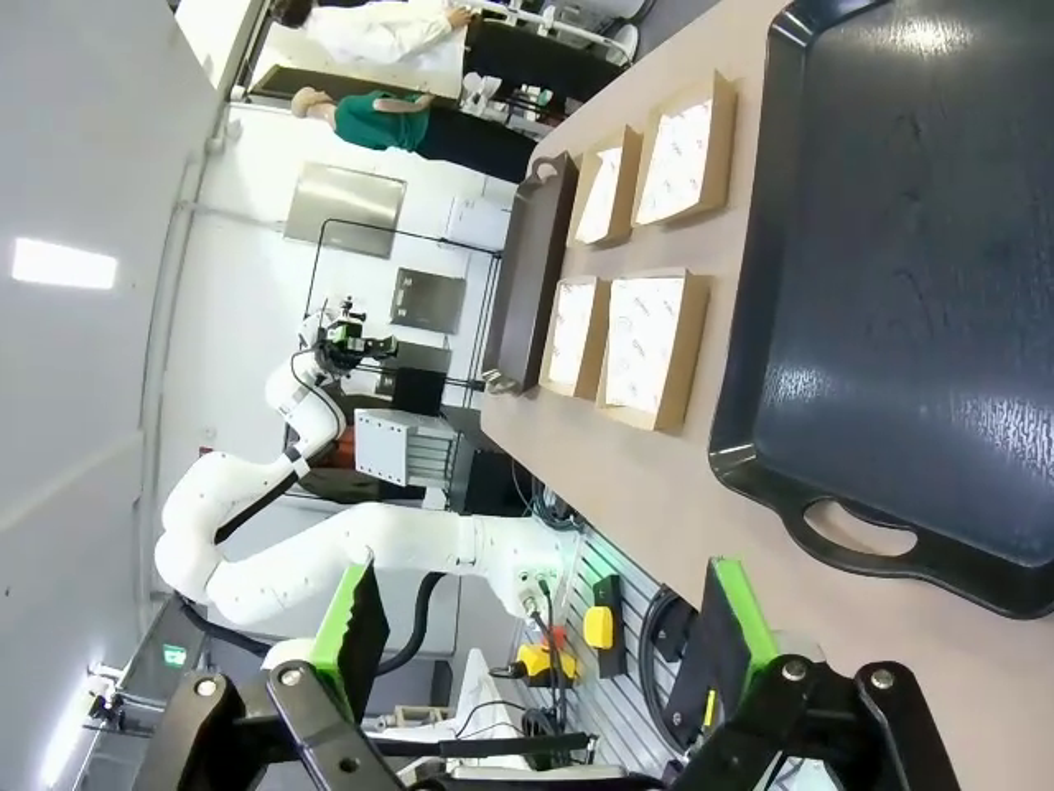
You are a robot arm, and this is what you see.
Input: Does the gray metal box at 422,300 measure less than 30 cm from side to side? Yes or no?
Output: no
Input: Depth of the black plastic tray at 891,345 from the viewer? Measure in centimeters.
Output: ~30.0 cm
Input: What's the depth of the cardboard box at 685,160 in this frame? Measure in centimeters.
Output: ~52.9 cm
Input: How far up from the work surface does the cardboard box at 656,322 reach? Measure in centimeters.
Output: ~3.0 cm
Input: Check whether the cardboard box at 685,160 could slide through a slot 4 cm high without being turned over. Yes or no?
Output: yes
